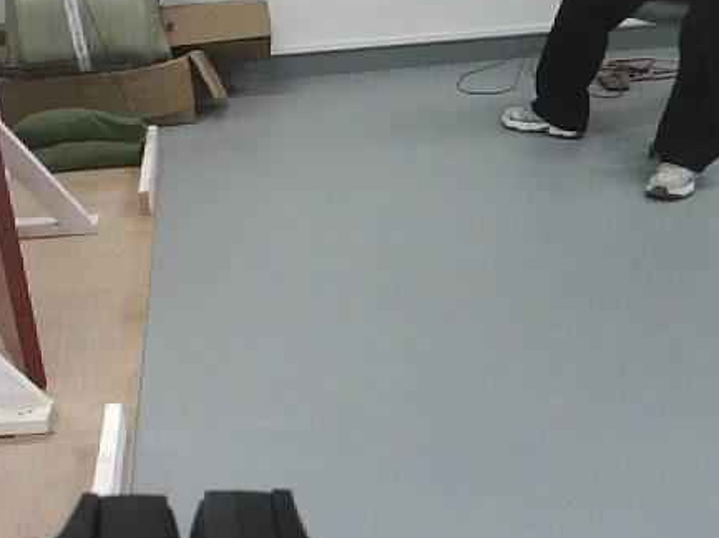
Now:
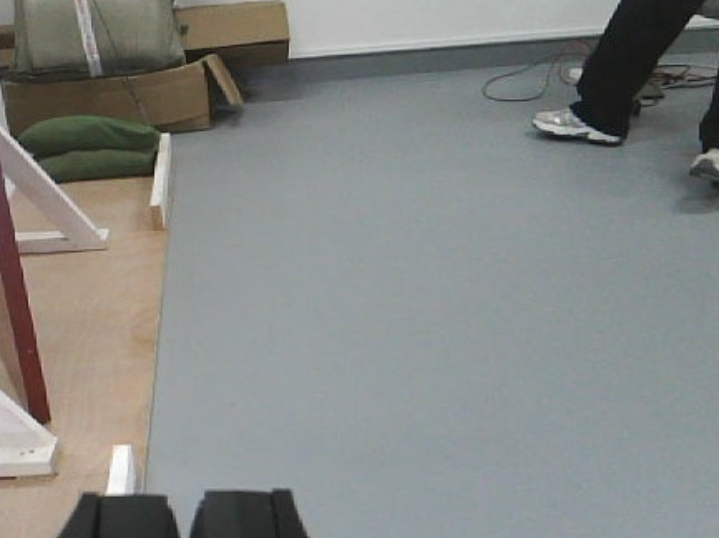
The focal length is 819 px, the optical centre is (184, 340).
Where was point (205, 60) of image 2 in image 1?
[190, 56]
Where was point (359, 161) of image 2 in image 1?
[337, 151]
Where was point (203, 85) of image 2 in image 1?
[188, 80]
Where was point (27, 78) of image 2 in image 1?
[18, 74]
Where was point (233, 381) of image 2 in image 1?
[216, 350]
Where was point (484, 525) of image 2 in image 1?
[443, 471]
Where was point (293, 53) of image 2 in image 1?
[275, 50]
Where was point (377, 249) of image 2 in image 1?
[353, 232]
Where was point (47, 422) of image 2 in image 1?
[43, 387]
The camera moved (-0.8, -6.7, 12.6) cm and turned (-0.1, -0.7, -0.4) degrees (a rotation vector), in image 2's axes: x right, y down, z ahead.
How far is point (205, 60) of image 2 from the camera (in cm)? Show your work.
In image 1: (190, 56)
Lens distortion: small
With the camera's turn undone = (190, 56) rotated by (0.1, 0.7, 0.4) degrees = (202, 54)
Disparity in y = 54 - 60 = -6 px, too small to triangulate
Depth by eye ≈ 313.5 cm
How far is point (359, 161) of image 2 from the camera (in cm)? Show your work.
In image 1: (337, 151)
Lens distortion: small
With the camera's turn undone = (337, 151) rotated by (0.1, 0.7, 0.4) degrees = (349, 150)
Disparity in y = 150 - 161 = -11 px
Pixels from centre = 150 - 340 = -190 px
Depth = (focal length × move down - pixels from centre × move ahead) / disparity = (819 × (-6.7) - (-190) × 12.6) / (-11) = (-5487.3 - (-2394)) / (-11) = -3093.3 / (-11) = 281.2 cm
